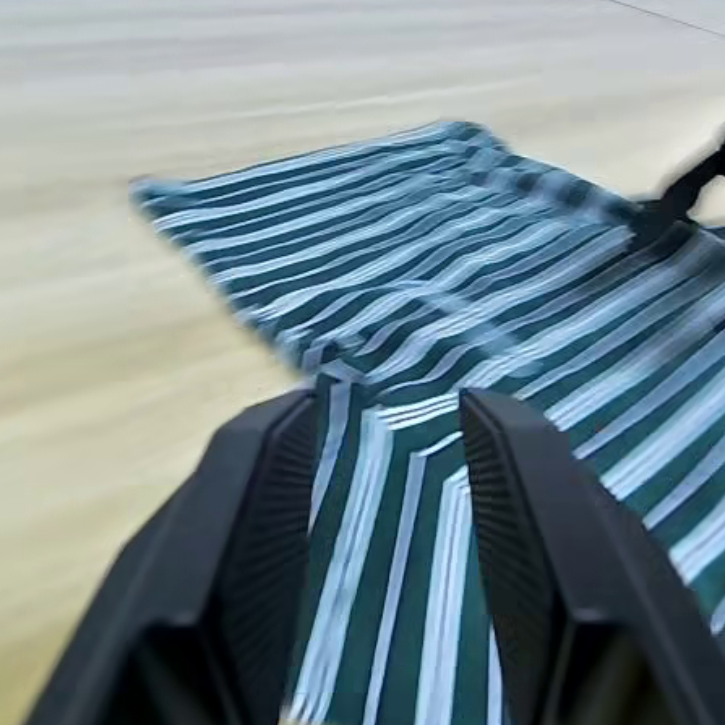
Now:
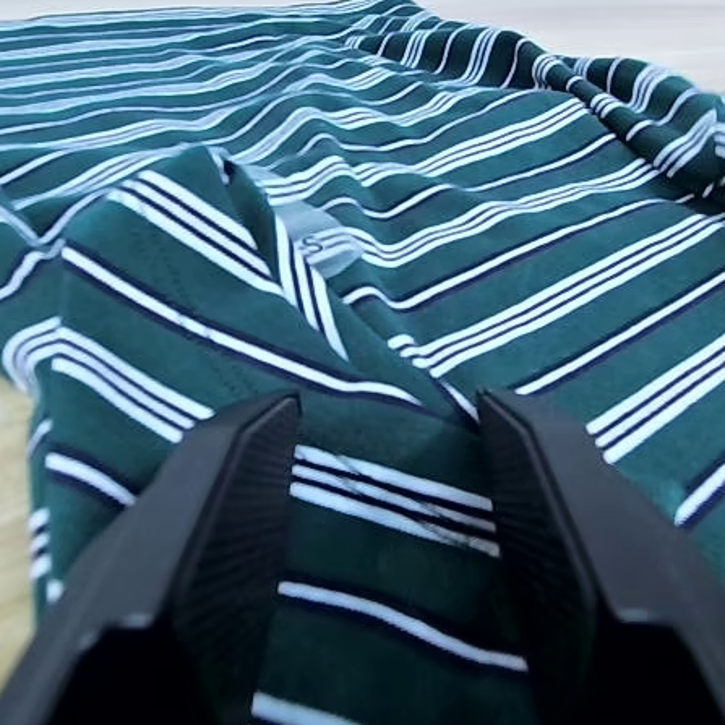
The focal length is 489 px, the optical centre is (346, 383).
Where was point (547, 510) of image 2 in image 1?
on the gripper
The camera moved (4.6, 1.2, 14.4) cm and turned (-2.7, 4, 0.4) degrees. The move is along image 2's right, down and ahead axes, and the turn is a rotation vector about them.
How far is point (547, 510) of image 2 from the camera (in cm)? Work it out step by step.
Match in image 1: it moves with the camera, so can't triangulate
Depth ≈ 6.3 cm
